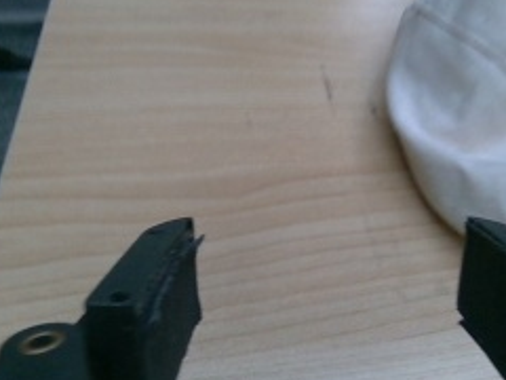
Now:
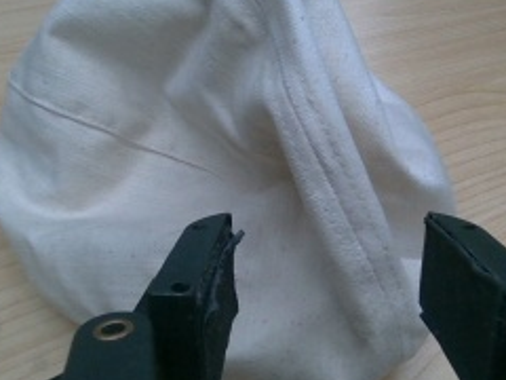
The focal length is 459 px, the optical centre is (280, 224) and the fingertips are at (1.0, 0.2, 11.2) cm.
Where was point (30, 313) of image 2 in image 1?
[423, 238]
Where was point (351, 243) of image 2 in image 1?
out of view
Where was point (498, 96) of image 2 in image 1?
out of view
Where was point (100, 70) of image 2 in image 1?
out of view
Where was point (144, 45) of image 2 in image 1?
out of view
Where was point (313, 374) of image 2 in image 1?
out of view
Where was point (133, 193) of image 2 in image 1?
out of view
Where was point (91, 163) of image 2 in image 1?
[497, 110]
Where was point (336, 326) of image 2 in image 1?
out of view
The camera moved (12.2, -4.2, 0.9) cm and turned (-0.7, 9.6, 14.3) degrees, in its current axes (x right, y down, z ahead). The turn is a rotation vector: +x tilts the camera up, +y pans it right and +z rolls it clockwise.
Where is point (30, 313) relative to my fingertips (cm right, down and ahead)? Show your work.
Match in image 1: (423, 238)
Lens distortion: small
Without the rotation = (423, 238) rotated by (0.7, -9.6, -14.3) degrees = (341, 207)
Parallax in x = 341 - 30 = 311 px
Pixels from centre = 341 - 280 = 61 px
Depth = (focal length × move right - pixels from centre × move ahead) / parallax = (459 × 12.2 - 61 × 0.9) / 311 = (5599.8 - 54.9) / 311 = 5544.9 / 311 = 17.8 cm
Right of the camera = (x - centre x) × depth / focal length = (30 - 280) × 17.8 / 459 = -9.7 cm
Down from the camera = (y - centre y) × depth / focal length = (313 - 224) × 17.8 / 459 = 3.5 cm
Offset = (right, down, depth) - fingertips = (-9.7, 3.5, 17.8) - (1.0, 0.2, 11.2) = (-10.7, 3.3, 6.6) cm
Would the fingertips close on that exact spot? no
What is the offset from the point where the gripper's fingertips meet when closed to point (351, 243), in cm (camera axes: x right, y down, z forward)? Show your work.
Match in image 1: out of view, so can't triangulate
Depth by eye ≈ 12.2 cm
Right of the camera = (x - centre x) × depth / focal length = (351 - 280) × 12.2 / 459 = 1.9 cm
Down from the camera = (y - centre y) × depth / focal length = (243 - 224) × 12.2 / 459 = 0.5 cm
Offset = (right, down, depth) - fingertips = (1.9, 0.5, 12.2) - (1.0, 0.2, 11.2) = (0.9, 0.3, 1.0) cm
Would the fingertips close on that exact spot? maybe
